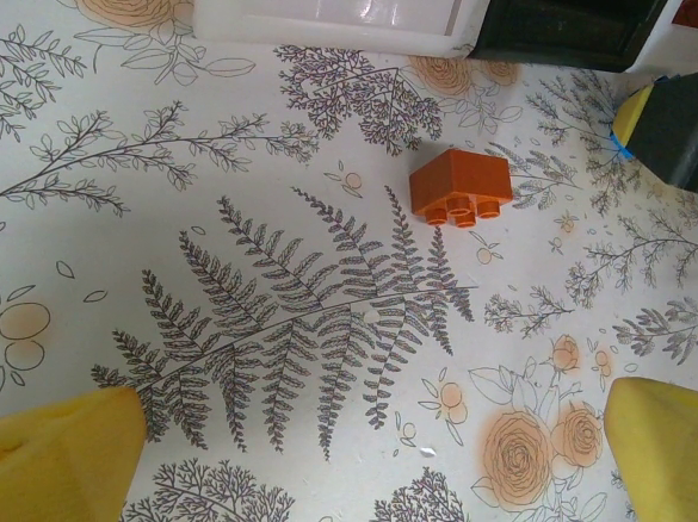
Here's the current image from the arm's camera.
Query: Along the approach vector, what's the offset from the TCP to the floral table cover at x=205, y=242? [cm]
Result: approx. 8.0 cm
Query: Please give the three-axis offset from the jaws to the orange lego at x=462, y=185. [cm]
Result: 3.7 cm right, 0.9 cm up, 10.7 cm forward
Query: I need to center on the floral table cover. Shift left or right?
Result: left
